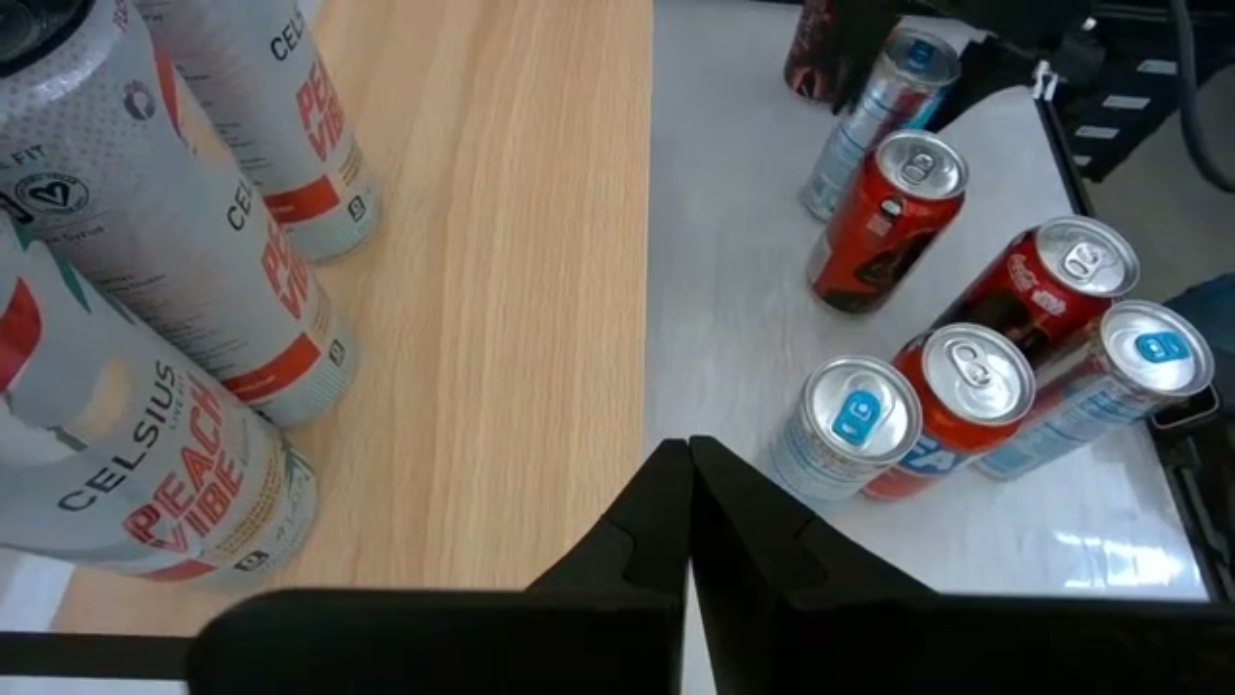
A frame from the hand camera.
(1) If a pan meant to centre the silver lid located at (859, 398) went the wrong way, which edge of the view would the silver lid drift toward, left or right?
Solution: right
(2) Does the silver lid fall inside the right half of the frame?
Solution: yes
